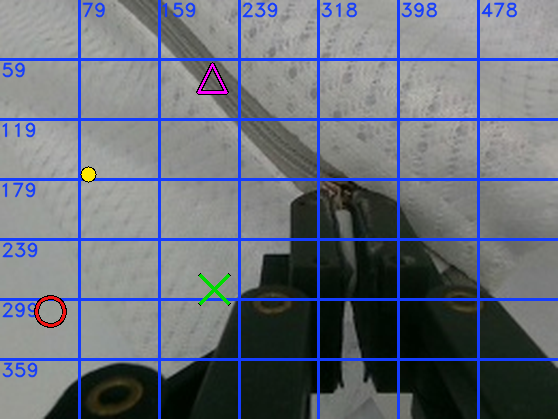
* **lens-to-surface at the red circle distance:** 14.5 cm
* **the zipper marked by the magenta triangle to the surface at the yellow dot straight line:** 5.4 cm
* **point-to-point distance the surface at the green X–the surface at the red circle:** 5.9 cm
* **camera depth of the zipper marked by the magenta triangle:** 13.4 cm
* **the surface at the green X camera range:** 12.0 cm
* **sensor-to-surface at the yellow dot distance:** 15.4 cm
